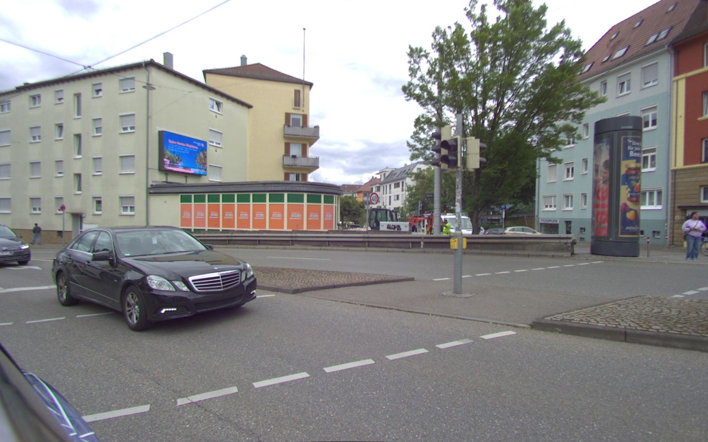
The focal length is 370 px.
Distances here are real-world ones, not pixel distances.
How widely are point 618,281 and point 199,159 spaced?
27.9 metres

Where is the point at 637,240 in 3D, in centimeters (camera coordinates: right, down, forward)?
(994, 71, 1266)

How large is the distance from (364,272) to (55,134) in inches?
1256

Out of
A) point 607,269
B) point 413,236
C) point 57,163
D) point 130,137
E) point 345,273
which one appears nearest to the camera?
point 345,273

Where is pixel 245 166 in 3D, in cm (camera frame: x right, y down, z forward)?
(-985, -497, 3514)

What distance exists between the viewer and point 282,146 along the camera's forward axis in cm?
3632

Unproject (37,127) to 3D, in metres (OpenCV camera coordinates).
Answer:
(-25.95, -7.52, 30.70)

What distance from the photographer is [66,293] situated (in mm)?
6836

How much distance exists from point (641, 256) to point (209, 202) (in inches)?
876

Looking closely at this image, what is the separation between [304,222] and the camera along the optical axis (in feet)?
72.2

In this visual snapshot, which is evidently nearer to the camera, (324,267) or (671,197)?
(324,267)

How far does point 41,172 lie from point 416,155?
103 feet

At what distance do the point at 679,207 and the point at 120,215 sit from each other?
41.2 m

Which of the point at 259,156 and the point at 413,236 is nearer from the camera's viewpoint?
the point at 413,236

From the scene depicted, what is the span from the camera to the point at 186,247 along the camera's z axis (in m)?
7.09

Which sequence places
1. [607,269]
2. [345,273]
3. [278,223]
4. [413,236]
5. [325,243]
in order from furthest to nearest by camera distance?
[278,223], [325,243], [413,236], [607,269], [345,273]

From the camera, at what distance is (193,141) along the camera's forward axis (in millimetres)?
28521

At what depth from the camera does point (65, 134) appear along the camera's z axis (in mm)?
29233

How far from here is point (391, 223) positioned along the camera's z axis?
16.9m

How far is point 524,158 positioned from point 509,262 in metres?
4.76

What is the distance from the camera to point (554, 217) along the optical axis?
3872cm

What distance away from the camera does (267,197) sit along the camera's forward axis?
72.3ft

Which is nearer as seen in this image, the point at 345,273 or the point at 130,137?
the point at 345,273
